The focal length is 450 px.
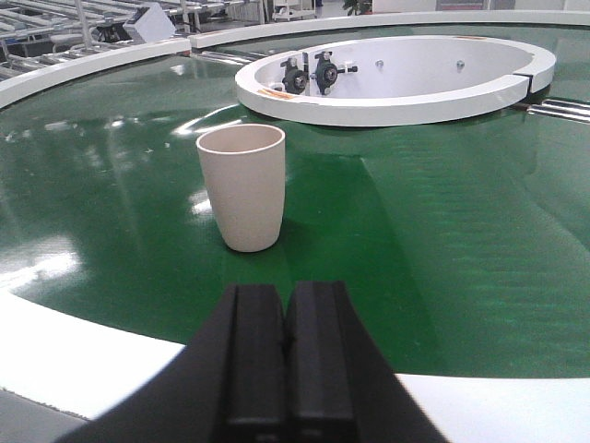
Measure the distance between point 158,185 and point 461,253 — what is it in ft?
1.18

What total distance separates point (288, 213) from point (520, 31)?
1221 mm

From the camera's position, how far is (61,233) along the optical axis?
47.2cm

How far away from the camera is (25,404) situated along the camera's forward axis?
23.8 cm

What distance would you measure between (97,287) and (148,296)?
51 millimetres

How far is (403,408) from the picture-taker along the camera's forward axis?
0.07 meters

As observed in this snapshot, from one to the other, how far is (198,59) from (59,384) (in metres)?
1.20

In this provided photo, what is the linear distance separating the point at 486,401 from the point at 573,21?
58.92 inches

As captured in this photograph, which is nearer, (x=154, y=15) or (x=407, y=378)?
(x=407, y=378)

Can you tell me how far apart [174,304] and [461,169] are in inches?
14.32

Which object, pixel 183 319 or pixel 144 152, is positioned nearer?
pixel 183 319

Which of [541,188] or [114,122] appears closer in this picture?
[541,188]

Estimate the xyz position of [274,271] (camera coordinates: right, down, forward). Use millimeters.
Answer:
(-10, 59, 386)

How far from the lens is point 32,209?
0.53 m

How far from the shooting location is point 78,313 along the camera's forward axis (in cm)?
35.6

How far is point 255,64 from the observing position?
1008mm

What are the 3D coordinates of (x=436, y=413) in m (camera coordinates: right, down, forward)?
(0.071, 0.099, 0.216)

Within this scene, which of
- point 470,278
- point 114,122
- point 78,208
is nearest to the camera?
point 470,278

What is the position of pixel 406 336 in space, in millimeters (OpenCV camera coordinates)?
(82, 91, 312)

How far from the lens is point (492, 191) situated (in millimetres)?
485

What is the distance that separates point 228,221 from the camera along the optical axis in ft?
1.30

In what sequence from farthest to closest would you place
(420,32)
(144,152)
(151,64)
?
1. (420,32)
2. (151,64)
3. (144,152)

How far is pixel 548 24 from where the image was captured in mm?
1425
